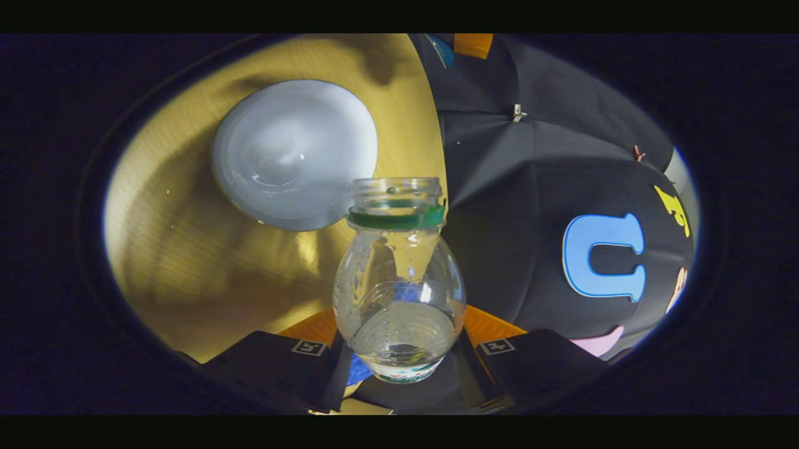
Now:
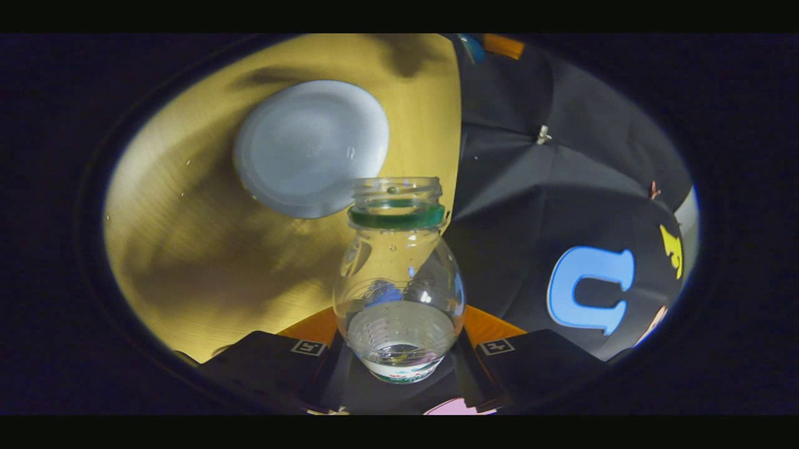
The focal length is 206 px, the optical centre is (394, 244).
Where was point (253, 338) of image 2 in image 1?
on the gripper
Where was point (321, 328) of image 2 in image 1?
on the gripper
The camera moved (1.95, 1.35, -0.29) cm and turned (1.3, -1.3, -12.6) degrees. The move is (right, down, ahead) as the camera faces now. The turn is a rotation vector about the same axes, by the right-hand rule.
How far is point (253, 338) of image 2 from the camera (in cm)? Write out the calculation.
Same point in image 1: it moves with the camera, so can't triangulate
Depth by eye ≈ 7.1 cm
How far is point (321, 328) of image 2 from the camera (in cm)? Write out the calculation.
Same point in image 1: it moves with the camera, so can't triangulate
Depth by eye ≈ 10.1 cm
